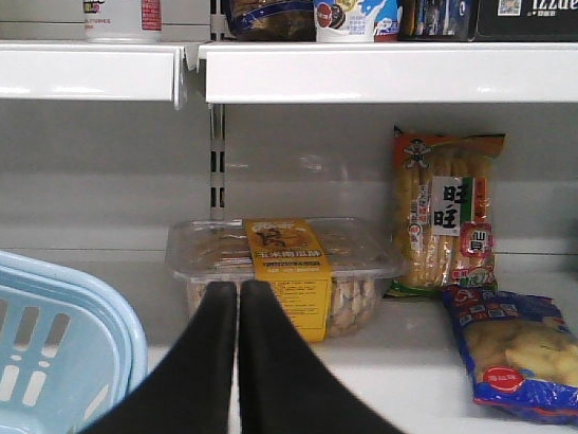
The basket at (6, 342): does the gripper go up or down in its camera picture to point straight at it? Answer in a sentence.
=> In image space, the end effector points at the basket at (6, 342) after moving down.
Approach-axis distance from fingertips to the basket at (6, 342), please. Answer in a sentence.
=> The forward offset of the basket at (6, 342) from the gripper's fingertips along the approach axis is 15.8 cm.
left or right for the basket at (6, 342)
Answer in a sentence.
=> Horizontally, the basket at (6, 342) is offset from the gripper to the left.
